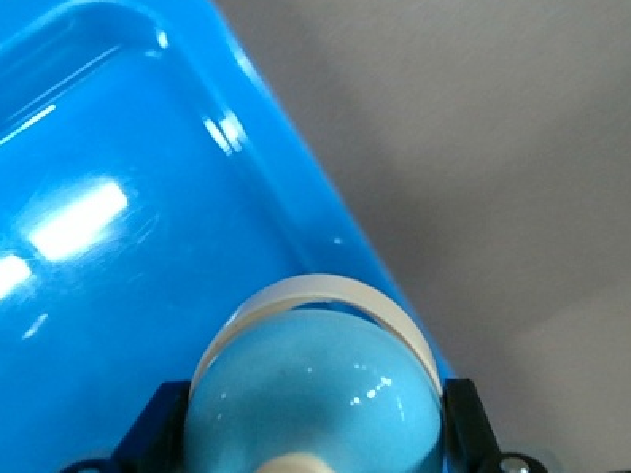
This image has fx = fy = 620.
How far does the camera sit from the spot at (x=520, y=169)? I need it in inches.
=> It's 7.6 inches away.
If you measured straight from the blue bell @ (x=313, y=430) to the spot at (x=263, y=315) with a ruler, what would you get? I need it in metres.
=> ~0.033 metres
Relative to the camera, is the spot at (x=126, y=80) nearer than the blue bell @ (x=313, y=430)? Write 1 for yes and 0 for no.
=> 0
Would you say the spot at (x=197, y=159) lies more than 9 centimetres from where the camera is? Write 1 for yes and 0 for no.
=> 1
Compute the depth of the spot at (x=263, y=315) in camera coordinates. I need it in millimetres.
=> Around 148 millimetres.
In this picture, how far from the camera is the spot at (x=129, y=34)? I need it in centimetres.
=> Depth: 17.7 centimetres.
